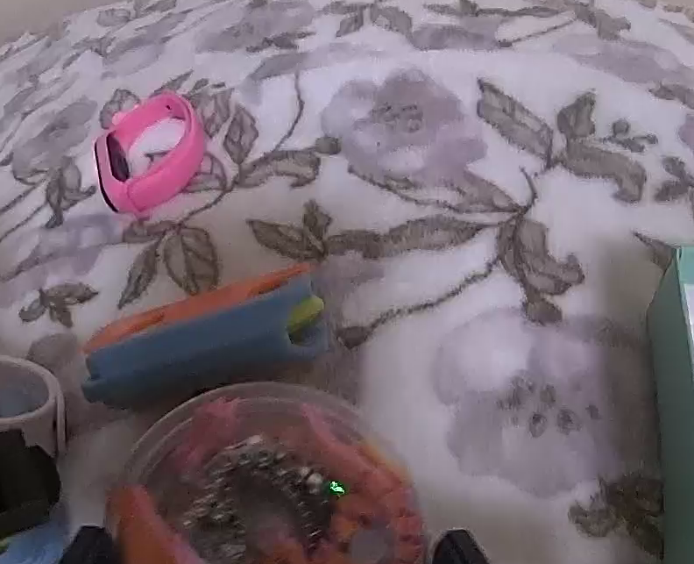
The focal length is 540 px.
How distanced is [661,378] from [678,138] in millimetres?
123

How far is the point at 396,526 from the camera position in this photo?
0.10 meters

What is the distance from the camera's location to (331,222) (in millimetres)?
193

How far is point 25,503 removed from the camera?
8.0 cm

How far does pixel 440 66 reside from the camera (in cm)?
22.9

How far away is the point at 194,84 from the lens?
0.28m

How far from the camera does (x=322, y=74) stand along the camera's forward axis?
242mm

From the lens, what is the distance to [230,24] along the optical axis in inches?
12.45

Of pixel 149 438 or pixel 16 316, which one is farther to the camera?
pixel 16 316

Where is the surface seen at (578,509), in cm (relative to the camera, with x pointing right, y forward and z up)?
(6.3, 12.3, -5.5)

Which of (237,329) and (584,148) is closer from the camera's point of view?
(237,329)

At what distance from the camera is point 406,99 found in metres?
0.23

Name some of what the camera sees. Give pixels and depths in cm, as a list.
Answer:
- jar (271,545): 9.8 cm

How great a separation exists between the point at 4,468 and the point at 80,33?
42.8 centimetres

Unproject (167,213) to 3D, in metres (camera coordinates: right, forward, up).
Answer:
(-0.073, 0.214, 0.030)

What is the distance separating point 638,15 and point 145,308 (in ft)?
1.03

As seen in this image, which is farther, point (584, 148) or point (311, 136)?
point (311, 136)

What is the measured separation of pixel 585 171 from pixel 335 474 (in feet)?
0.50
